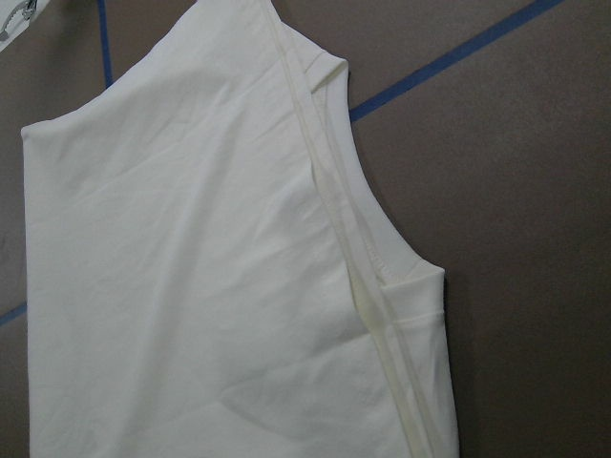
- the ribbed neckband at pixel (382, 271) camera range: 25.6cm.
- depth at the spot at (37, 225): 43.8cm.
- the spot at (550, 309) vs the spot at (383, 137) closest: The spot at (550, 309).
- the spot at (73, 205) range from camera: 42.1cm.
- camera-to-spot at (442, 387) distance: 22.4cm.
